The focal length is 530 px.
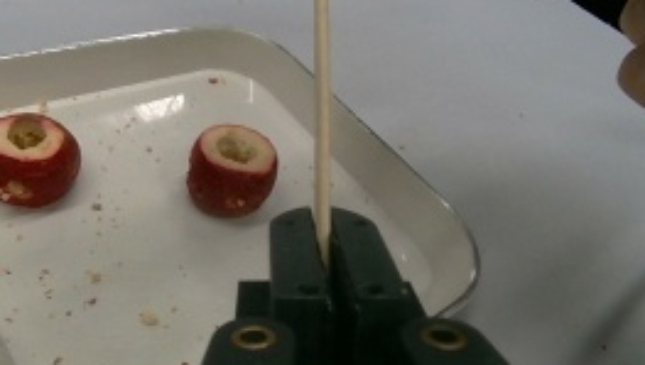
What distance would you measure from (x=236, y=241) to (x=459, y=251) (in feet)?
0.248

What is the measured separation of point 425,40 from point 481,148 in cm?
9.4

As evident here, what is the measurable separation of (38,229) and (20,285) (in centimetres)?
2.0

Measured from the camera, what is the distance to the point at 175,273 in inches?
6.02

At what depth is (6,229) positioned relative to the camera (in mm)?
143

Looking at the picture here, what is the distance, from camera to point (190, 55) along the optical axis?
220 mm

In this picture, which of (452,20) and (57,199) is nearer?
(57,199)

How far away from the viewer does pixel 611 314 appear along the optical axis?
21.1 centimetres

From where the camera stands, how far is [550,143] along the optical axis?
0.289 metres

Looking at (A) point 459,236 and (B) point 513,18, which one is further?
(B) point 513,18

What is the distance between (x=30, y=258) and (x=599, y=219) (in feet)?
0.774

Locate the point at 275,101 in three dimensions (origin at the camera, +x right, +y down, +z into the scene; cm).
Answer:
(-2.1, -3.4, 23.0)

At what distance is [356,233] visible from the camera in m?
0.085

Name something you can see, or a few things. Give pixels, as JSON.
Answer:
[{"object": "thin wooden skewer", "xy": [324, 77]}]

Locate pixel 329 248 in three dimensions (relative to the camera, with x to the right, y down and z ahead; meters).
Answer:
(0.001, 0.011, 0.085)

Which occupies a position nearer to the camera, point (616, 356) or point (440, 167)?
point (616, 356)

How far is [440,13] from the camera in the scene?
0.363 m

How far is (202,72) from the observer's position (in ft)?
0.746
